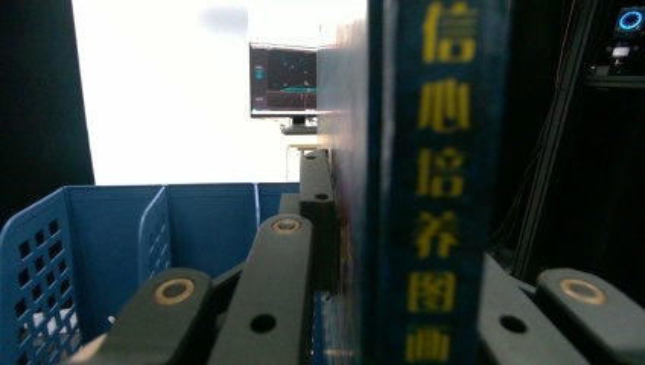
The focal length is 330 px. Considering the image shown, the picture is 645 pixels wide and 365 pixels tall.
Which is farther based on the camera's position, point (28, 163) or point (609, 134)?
point (609, 134)

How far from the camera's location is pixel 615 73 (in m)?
1.137

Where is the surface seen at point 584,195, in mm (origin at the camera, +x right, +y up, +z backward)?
(1050, -51, -1309)

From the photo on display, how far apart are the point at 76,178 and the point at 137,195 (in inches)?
37.40

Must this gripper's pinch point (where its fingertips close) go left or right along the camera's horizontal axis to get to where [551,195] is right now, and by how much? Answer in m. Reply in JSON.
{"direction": "right", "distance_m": 0.939}

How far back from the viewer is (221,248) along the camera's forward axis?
0.331 m

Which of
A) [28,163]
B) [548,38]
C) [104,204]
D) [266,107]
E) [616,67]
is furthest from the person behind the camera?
[266,107]

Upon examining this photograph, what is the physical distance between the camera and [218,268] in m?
0.337

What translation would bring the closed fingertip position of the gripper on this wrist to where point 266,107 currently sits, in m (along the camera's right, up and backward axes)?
(-0.289, 0.383, -1.555)

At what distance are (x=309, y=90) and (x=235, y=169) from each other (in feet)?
1.875

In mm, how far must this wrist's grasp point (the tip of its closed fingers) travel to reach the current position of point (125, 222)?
276

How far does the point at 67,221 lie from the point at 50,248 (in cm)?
2.5

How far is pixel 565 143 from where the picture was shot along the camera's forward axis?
129.7cm

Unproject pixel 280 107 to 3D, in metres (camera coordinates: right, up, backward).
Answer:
(-0.214, 0.388, -1.698)

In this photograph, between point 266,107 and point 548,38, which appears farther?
point 266,107

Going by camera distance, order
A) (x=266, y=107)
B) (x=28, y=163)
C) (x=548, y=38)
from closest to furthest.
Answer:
1. (x=28, y=163)
2. (x=548, y=38)
3. (x=266, y=107)

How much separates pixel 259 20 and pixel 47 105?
938 millimetres

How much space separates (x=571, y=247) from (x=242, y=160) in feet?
4.959

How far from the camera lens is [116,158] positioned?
129.4 centimetres

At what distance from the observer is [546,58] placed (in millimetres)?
1307

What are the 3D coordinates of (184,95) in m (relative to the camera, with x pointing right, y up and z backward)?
(-0.587, 0.374, -1.405)

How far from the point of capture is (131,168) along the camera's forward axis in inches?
52.73

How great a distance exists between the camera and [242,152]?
1619mm

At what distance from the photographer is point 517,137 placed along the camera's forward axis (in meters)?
1.479

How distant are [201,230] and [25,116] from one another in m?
0.975

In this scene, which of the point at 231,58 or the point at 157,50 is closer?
the point at 157,50

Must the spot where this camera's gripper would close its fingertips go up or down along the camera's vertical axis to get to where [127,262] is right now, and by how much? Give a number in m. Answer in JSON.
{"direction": "down", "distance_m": 0.075}
